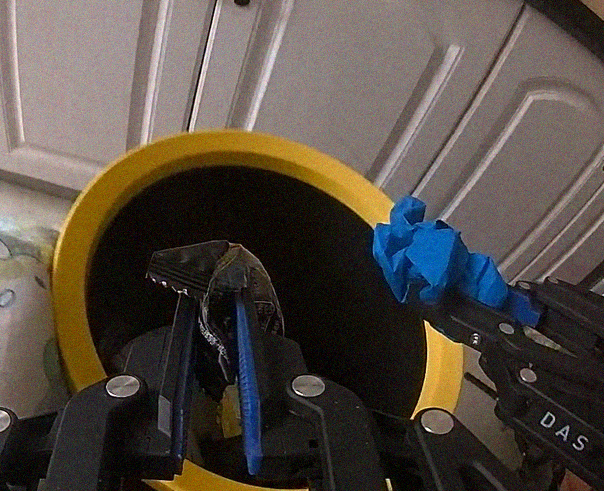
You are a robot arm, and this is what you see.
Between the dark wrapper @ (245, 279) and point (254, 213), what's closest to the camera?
the dark wrapper @ (245, 279)
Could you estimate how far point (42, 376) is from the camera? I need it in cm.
13.9 cm
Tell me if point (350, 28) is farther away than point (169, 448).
yes
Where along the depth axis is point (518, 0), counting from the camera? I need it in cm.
43.3 cm
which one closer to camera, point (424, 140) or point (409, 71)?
point (409, 71)
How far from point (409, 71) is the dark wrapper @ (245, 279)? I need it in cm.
50.4 cm
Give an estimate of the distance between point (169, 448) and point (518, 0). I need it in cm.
60.5 cm
